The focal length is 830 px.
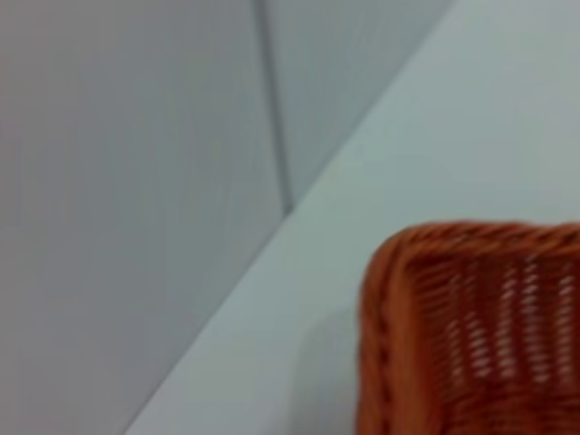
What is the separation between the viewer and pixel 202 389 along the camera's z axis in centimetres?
41.2

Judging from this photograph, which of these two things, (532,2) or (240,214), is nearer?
(240,214)

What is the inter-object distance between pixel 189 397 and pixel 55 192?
15.8cm

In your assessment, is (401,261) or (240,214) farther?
(240,214)

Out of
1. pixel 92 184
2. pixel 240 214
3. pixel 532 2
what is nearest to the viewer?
pixel 92 184

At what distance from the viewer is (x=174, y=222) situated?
0.368 metres

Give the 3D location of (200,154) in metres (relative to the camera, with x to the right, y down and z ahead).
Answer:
(-0.039, -0.028, 0.365)

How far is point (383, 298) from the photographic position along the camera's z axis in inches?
12.64

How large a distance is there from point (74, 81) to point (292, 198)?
21.3 centimetres

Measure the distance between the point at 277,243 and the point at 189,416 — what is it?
0.110m

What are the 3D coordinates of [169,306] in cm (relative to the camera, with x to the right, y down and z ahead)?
(-5.7, 4.2, 39.5)

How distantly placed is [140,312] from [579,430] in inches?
7.68

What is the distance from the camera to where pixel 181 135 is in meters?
0.345

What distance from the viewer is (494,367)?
0.373 meters

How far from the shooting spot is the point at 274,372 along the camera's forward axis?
41.2cm

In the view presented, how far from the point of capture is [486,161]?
0.484m

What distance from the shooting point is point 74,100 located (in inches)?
10.97

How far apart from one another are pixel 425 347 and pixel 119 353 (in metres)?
0.134

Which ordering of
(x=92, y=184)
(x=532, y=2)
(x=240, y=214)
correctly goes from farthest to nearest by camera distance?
(x=532, y=2)
(x=240, y=214)
(x=92, y=184)

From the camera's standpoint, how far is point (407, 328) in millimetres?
341

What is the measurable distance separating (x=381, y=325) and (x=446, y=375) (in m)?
0.073

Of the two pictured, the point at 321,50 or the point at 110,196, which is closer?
the point at 110,196

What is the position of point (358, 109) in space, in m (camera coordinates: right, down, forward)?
(0.041, -0.065, 0.503)
